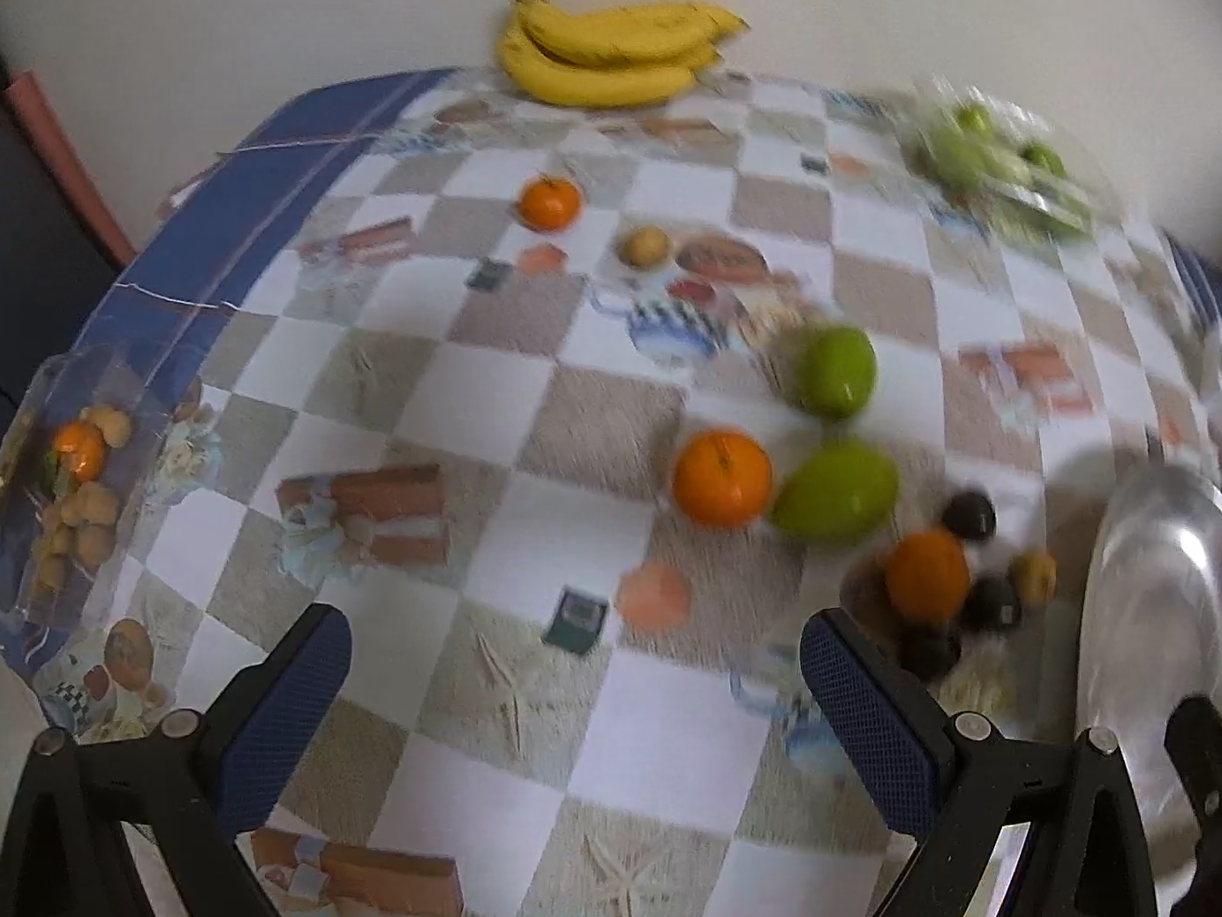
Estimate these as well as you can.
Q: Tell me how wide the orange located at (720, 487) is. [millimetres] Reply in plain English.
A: A grasp on the orange located at (720, 487) requires a jaw opening of about 39 mm.
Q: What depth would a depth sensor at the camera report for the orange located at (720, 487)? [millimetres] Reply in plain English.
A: From the viewpoint of this photo, the orange located at (720, 487) is 196 mm away.
